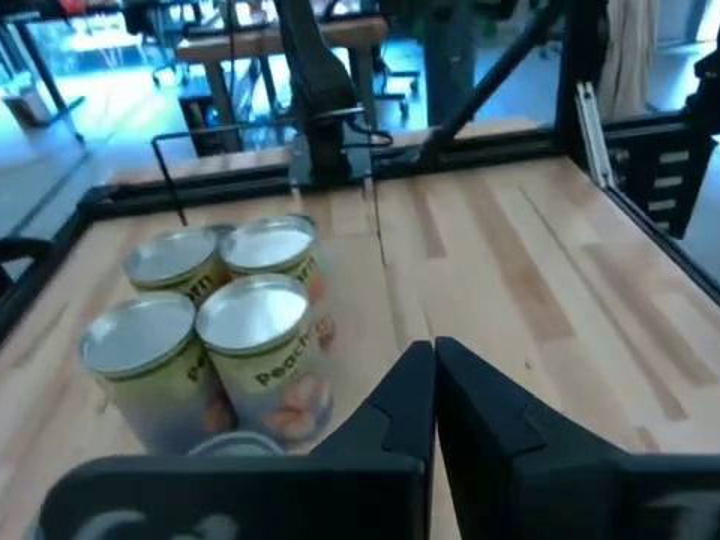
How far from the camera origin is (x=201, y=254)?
358 millimetres

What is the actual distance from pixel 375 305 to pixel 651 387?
26.1cm

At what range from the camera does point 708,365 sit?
39.2 centimetres

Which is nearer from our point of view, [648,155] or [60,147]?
[648,155]

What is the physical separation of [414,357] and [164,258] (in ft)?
1.000

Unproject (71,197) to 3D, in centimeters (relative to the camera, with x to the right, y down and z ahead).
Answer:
(-166.5, -42.0, 288.5)

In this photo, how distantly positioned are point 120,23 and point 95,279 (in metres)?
4.450

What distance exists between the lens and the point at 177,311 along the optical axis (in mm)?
307

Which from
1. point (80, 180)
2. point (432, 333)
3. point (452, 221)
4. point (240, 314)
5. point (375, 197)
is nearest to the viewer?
point (240, 314)

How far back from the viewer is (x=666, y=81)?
297.2 cm

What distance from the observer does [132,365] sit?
27.5 cm

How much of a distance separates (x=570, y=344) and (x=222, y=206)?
520 millimetres

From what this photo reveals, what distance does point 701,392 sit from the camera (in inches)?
14.70

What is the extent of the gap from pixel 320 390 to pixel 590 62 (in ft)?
1.994

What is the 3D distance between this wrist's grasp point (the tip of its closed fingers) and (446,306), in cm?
39.1

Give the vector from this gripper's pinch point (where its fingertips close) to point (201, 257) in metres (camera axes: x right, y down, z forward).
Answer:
(-0.129, -0.029, 0.246)

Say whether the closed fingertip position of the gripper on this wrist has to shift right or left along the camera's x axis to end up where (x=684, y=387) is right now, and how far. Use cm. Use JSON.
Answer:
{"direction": "right", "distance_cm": 24.9}

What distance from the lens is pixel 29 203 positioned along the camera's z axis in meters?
2.869

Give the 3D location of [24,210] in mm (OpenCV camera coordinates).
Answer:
(-1875, -331, 2805)

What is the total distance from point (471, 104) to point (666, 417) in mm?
483

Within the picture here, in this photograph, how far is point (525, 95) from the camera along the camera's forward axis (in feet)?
9.920

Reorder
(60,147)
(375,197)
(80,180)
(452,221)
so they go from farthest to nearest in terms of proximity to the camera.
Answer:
(60,147), (80,180), (375,197), (452,221)

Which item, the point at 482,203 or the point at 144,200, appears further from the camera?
the point at 144,200

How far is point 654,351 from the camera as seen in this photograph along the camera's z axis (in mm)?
411

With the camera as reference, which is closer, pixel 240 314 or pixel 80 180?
pixel 240 314

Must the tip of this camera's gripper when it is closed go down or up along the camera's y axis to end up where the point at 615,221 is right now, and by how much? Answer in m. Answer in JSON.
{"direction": "up", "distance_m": 0.080}

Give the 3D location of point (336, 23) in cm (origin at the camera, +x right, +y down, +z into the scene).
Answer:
(-8.2, -89.1, 176.2)
